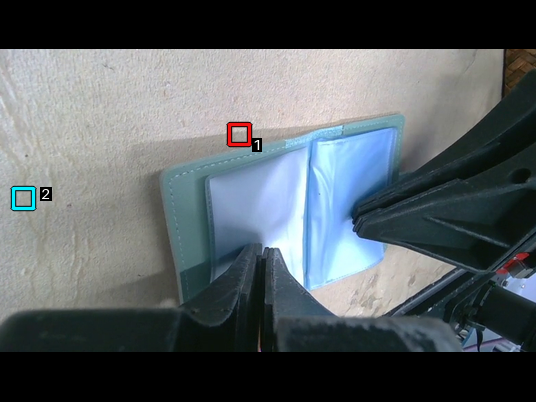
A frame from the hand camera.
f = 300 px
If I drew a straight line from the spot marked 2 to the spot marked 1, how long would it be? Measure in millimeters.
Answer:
79 mm
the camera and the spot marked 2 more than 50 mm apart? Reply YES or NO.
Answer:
YES
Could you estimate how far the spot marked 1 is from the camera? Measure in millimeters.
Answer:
131 mm
